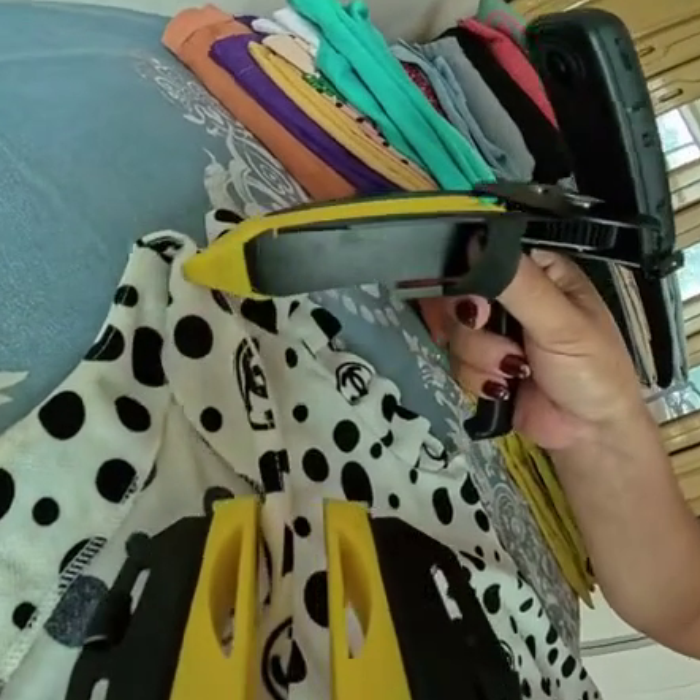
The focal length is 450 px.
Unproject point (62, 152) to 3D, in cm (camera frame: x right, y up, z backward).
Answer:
(-20.0, 16.6, -28.8)

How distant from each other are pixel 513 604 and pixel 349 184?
538 millimetres

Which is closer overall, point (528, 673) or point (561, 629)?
point (528, 673)

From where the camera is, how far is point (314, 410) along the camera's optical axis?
13.55 inches

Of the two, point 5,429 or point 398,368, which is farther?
point 398,368

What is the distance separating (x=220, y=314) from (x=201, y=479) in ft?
0.38

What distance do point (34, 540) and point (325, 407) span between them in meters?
0.24

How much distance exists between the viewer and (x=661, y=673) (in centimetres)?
193.0

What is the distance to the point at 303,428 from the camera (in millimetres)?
326

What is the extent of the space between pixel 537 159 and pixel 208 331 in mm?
1181

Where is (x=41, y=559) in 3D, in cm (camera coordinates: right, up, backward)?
(-13.2, -7.9, -14.4)

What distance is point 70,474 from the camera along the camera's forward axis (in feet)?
0.57

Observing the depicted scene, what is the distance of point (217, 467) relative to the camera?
24.7 centimetres

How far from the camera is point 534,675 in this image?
40.2cm

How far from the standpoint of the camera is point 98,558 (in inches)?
6.52

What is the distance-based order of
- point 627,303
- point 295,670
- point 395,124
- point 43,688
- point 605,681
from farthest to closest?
point 605,681
point 627,303
point 395,124
point 295,670
point 43,688

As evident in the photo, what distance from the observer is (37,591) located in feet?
0.44

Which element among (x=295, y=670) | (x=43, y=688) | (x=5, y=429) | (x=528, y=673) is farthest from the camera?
(x=528, y=673)

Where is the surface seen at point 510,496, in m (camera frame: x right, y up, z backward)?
(0.247, -0.203, -0.625)

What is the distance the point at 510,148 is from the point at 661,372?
707mm

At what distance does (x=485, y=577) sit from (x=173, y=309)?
0.38 meters

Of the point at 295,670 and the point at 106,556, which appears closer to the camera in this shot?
the point at 106,556

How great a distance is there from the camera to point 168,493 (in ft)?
0.70
